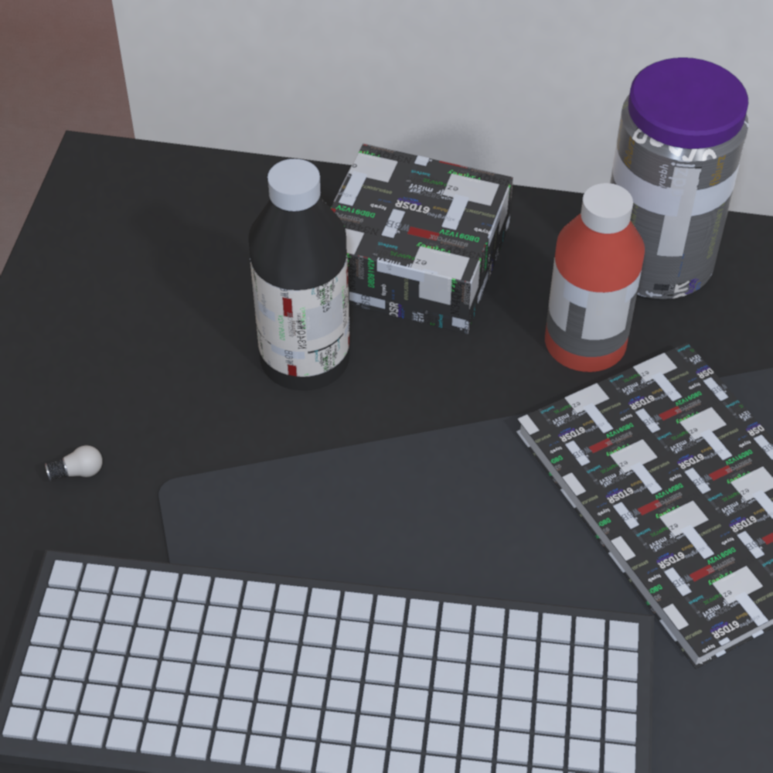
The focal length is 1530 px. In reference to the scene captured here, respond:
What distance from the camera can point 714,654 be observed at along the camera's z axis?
874 mm

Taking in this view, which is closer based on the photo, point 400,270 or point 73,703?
point 73,703

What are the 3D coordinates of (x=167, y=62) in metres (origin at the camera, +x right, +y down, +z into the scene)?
(-0.186, -0.275, 1.300)

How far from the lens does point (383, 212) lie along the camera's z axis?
3.378 feet

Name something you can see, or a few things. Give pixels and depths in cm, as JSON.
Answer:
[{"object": "bulb", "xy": [76, 464], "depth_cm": 94.2}, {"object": "jar", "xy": [680, 167], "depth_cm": 94.8}]

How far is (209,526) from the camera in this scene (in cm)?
92.9

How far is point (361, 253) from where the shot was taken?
100.6 cm

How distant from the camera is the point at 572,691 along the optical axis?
33.22 inches

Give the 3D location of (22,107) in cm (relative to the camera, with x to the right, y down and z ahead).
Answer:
(-53.7, -41.2, 226.0)

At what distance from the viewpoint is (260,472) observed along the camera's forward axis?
0.955m

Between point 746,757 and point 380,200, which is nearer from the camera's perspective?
point 746,757

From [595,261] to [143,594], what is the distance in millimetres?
337

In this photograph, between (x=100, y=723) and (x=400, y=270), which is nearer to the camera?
(x=100, y=723)

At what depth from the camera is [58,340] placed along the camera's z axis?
1025 millimetres

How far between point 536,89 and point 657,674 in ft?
1.842

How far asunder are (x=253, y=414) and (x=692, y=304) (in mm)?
310

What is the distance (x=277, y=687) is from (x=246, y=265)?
339 mm

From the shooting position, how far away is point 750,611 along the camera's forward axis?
87.7 cm
